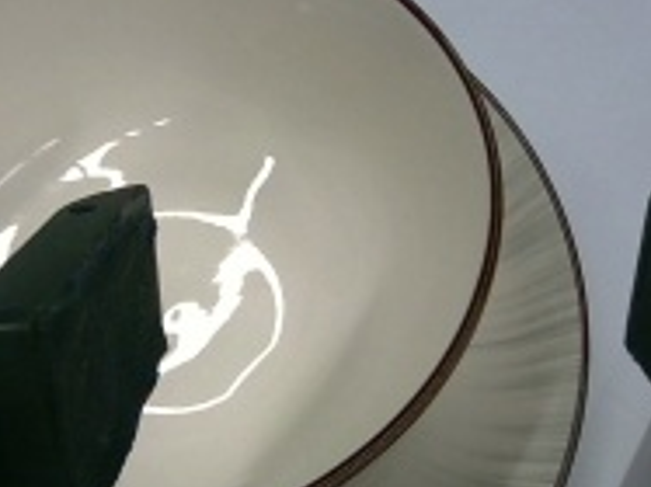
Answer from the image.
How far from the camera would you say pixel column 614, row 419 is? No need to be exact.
Approximately 17 cm
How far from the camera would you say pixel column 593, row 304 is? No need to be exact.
Approximately 19 cm
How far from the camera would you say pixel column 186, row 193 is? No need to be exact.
Approximately 19 cm
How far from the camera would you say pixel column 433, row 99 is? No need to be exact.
Approximately 13 cm
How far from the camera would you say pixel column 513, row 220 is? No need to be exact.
Approximately 17 cm
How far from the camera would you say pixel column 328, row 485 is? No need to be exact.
Approximately 10 cm
